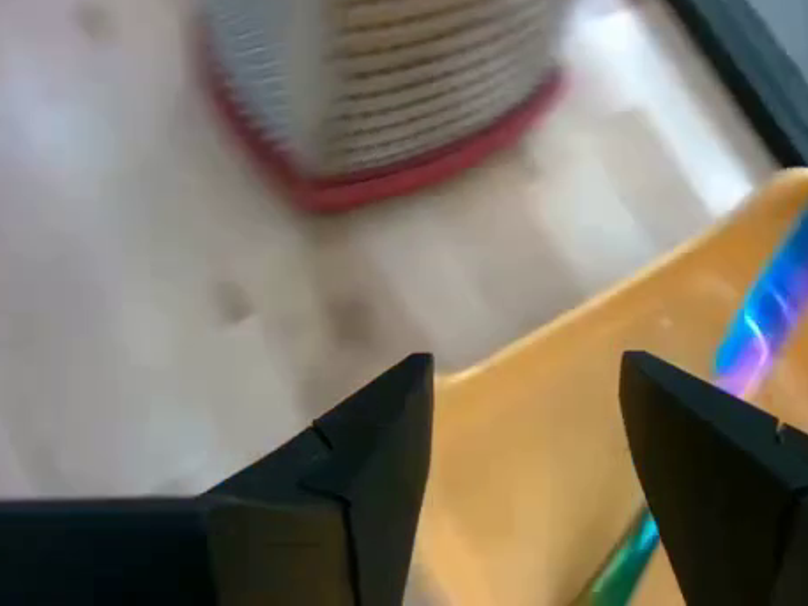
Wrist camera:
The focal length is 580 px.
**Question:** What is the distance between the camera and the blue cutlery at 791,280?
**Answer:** Around 20.8 centimetres.

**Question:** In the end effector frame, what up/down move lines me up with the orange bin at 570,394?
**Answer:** Down: 7.6 centimetres.

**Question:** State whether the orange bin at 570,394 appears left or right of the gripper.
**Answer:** Right.

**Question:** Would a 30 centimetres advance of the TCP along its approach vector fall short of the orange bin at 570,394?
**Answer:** No.

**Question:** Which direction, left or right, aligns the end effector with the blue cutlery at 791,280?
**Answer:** Right.

